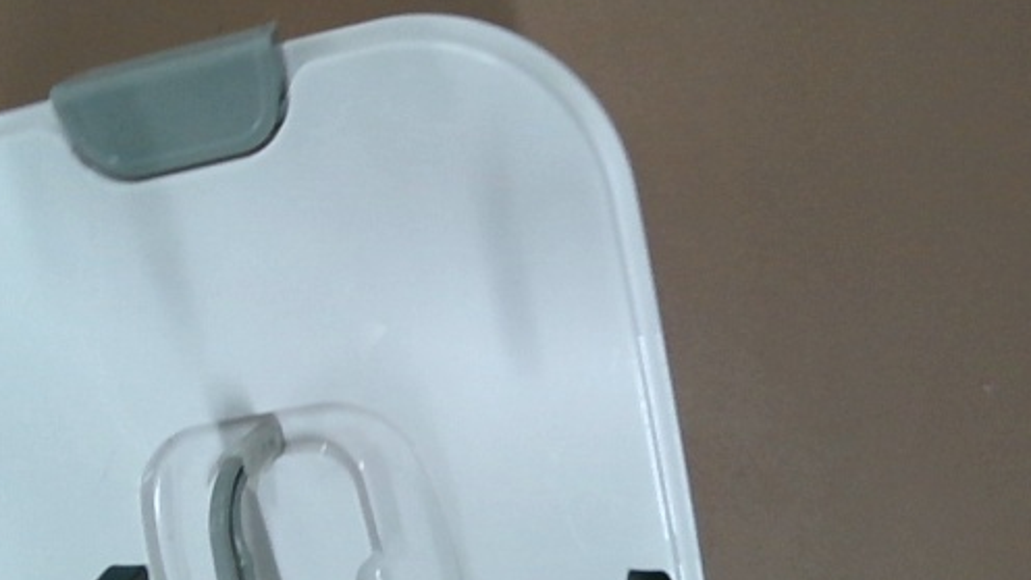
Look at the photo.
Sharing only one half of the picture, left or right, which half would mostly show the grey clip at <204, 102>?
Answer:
Left
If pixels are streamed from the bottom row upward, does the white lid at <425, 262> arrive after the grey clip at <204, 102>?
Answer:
No
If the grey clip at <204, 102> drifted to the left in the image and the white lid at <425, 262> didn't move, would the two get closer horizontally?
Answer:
No
